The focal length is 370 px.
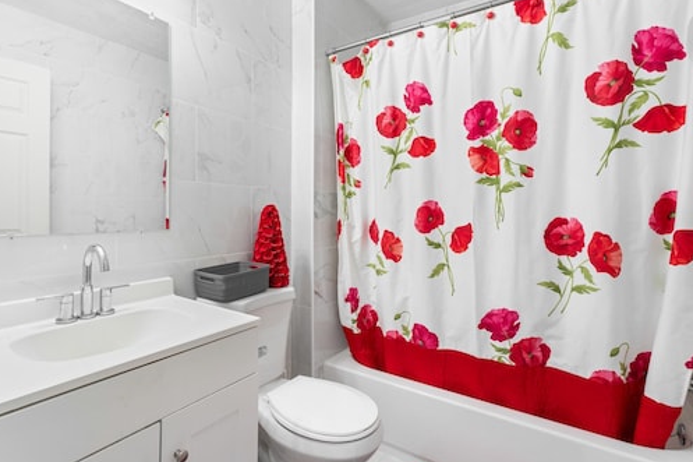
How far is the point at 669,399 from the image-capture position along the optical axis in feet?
4.25

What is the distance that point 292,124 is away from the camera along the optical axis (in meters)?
1.88

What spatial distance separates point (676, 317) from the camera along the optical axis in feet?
4.14

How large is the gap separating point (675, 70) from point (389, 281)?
49.3 inches

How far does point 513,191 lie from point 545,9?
27.0 inches

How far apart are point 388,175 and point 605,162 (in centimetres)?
81

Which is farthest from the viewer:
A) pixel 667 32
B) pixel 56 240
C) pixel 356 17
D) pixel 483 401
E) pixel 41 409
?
pixel 356 17

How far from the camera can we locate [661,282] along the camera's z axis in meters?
1.34

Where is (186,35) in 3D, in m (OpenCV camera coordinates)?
(-0.62, -0.76, 1.33)

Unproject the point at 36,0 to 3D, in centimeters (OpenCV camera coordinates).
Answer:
(-88, -65, 93)

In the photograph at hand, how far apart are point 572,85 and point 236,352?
1461 millimetres

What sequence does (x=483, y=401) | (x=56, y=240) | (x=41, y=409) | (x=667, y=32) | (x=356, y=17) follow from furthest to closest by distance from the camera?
1. (x=356, y=17)
2. (x=483, y=401)
3. (x=667, y=32)
4. (x=56, y=240)
5. (x=41, y=409)

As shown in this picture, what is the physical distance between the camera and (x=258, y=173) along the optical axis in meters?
1.68

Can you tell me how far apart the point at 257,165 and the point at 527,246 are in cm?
119

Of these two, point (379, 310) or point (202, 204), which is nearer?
point (202, 204)

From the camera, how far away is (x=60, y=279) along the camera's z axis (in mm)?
1011

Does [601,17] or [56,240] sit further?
[601,17]

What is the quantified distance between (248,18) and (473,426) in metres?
2.00

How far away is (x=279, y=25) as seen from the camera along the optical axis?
177cm

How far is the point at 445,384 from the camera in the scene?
171 cm

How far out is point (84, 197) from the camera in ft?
3.47

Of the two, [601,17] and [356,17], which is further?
[356,17]

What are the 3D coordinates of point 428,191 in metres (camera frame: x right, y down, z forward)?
(0.36, -0.18, 1.67)
